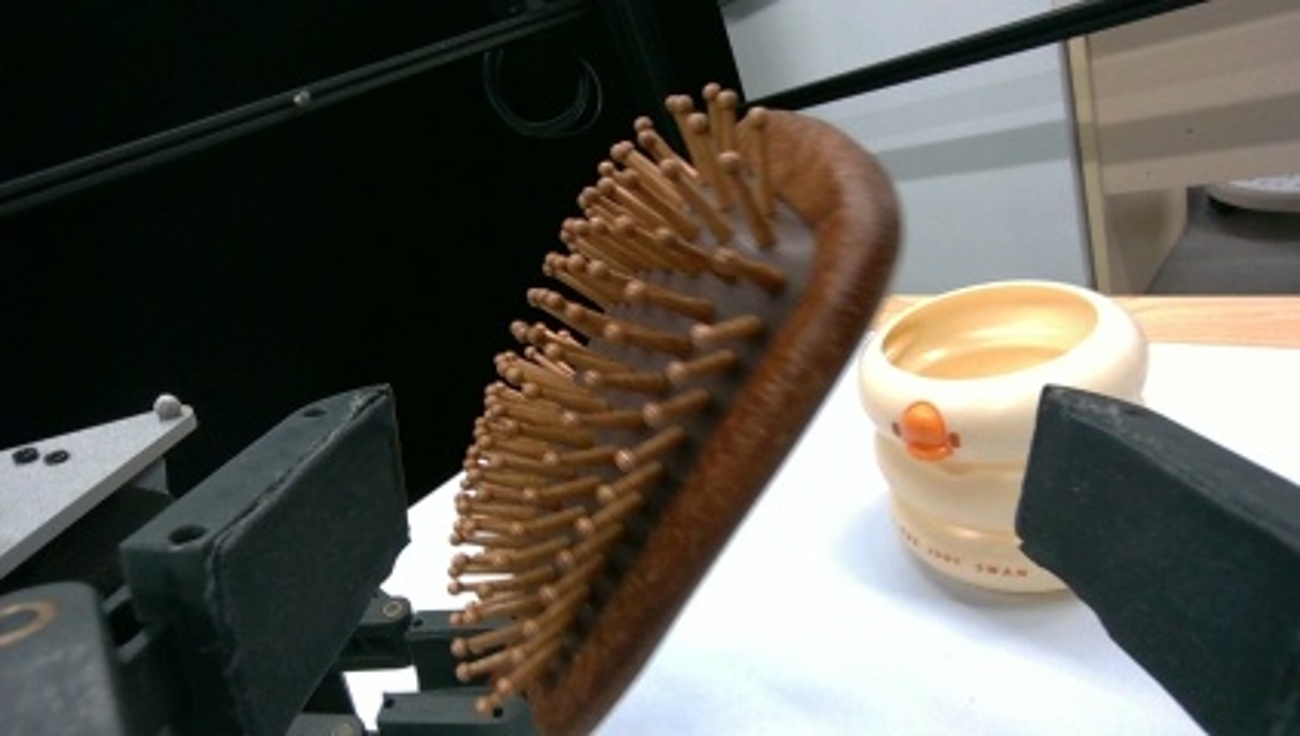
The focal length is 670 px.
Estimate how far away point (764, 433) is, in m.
0.098
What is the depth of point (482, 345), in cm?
144.1
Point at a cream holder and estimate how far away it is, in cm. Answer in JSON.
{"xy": [958, 363], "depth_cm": 28.4}
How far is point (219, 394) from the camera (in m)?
1.168
